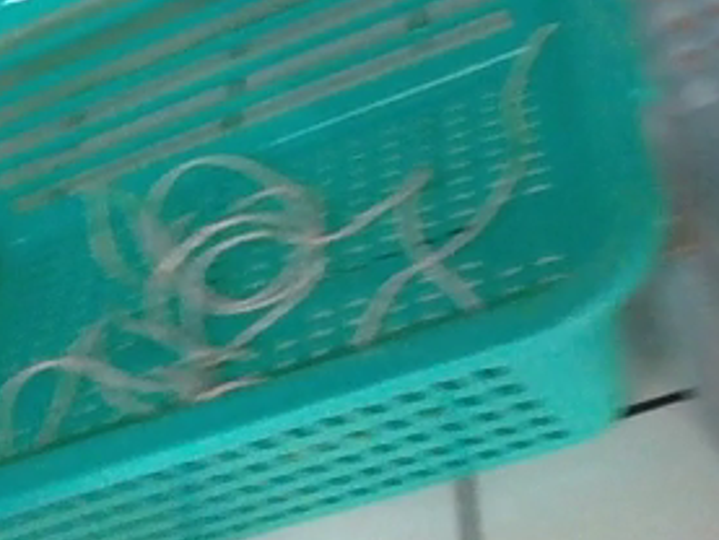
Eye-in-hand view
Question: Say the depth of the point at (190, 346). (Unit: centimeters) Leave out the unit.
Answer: 42.0

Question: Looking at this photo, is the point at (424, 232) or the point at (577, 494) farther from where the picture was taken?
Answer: point at (424, 232)

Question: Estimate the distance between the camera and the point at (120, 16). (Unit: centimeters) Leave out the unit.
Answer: 44.6

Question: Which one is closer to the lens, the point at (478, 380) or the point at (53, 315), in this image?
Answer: point at (478, 380)

